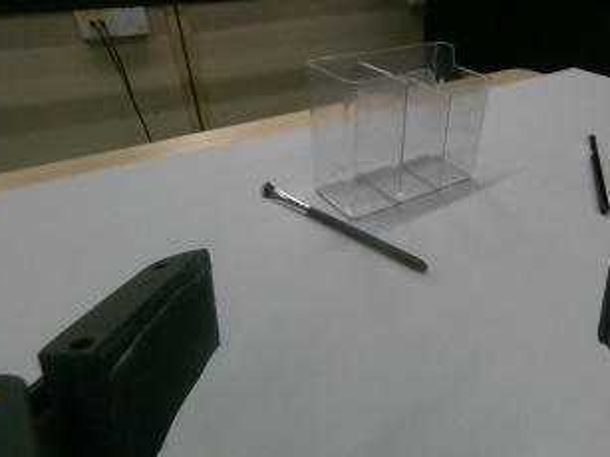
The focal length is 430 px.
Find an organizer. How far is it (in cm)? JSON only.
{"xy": [396, 100], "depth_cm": 27.8}
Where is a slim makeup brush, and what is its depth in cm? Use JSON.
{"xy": [271, 191], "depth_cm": 34.0}
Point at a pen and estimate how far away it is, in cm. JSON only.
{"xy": [593, 138], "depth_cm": 43.4}
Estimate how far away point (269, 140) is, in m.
0.427
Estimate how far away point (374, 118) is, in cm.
27.6
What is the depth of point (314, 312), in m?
0.242
